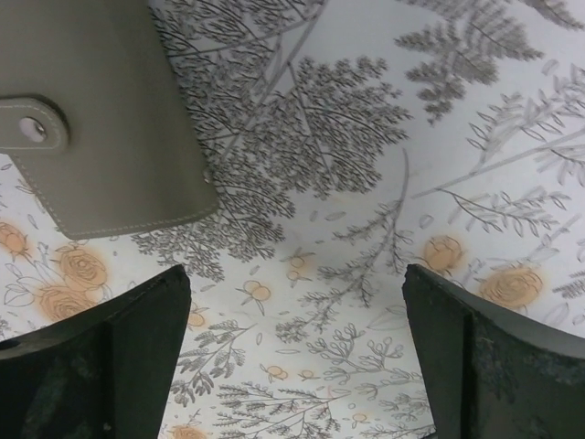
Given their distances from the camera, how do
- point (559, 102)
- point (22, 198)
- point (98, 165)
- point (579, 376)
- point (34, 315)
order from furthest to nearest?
point (34, 315) → point (22, 198) → point (98, 165) → point (559, 102) → point (579, 376)

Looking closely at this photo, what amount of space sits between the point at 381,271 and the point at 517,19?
11.3 cm

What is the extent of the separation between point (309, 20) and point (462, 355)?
11.4cm

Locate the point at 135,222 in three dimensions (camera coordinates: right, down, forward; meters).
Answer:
(-0.066, 0.001, 0.168)

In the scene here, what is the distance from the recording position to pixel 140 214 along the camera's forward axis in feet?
0.544

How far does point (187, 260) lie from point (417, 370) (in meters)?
0.144

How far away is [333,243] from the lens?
184 millimetres

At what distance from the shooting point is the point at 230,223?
186mm

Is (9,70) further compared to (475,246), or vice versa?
(475,246)

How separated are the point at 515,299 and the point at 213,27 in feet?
0.584

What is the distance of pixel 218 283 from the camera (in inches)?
8.20

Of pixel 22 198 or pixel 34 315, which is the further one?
pixel 34 315

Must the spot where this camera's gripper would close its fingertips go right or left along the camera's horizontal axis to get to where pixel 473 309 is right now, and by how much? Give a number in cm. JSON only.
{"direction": "right", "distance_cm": 4.4}

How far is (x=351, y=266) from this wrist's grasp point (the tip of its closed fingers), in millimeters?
49

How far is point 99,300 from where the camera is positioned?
22.9 centimetres

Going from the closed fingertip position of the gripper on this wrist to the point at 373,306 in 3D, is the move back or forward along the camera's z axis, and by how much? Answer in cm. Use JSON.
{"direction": "forward", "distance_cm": 5.3}

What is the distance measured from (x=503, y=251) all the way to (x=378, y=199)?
2.43 inches

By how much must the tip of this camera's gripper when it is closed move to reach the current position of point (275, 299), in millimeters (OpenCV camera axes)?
(-11, 22, 60)

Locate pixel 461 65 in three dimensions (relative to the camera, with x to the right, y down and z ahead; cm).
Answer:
(5.8, -5.3, 13.4)

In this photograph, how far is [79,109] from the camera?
5.70 inches

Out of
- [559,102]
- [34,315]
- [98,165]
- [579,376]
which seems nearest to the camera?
[579,376]

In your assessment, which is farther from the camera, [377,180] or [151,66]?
[377,180]

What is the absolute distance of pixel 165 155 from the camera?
0.501 ft

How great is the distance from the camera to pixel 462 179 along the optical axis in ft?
0.516

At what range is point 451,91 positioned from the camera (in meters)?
0.140

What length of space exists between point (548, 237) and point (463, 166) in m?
0.052

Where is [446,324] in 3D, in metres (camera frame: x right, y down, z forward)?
(0.042, 0.029, 0.108)
